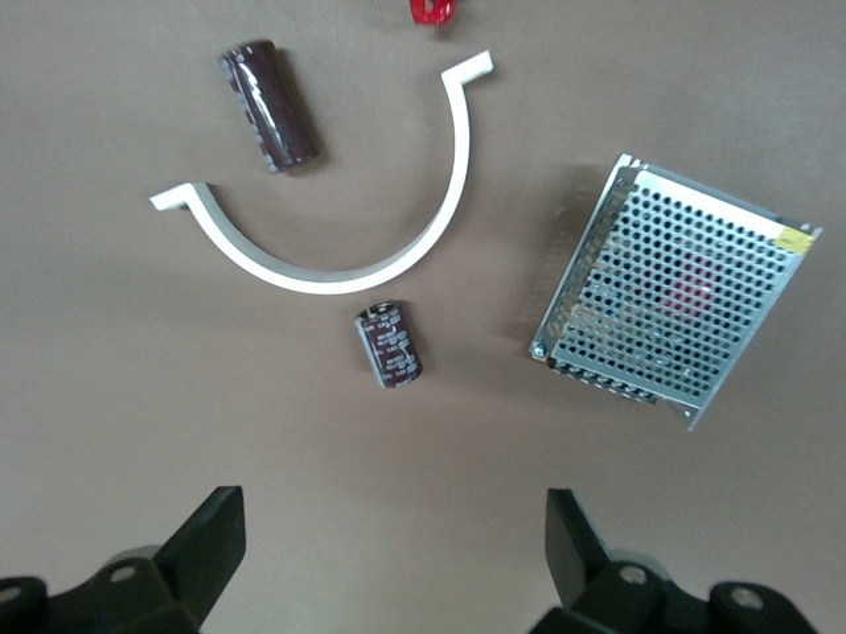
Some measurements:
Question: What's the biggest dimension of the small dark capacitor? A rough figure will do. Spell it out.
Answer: Fifty-two millimetres.

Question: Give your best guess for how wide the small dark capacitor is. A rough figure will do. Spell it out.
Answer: Twenty-eight millimetres.

